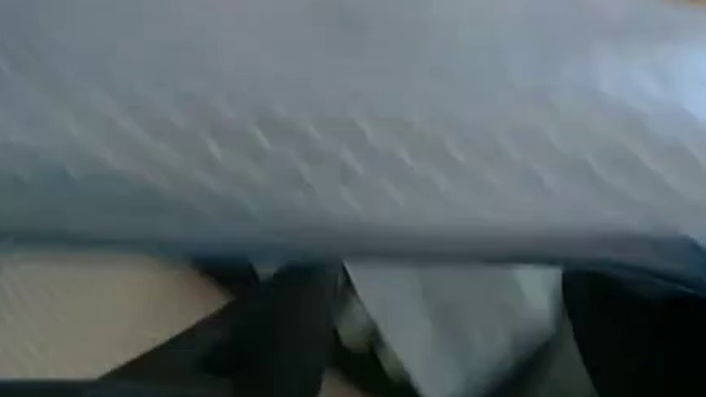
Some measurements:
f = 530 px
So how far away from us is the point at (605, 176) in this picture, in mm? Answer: 74 mm
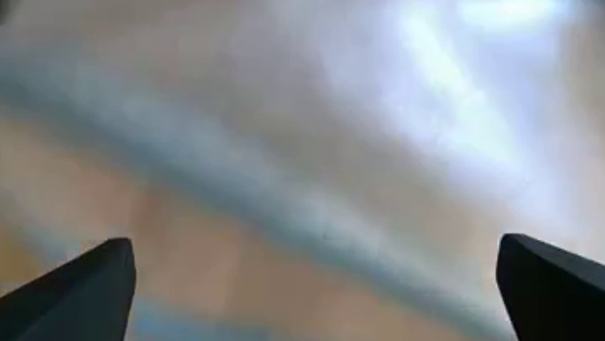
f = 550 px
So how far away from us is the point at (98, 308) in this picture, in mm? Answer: 86 mm
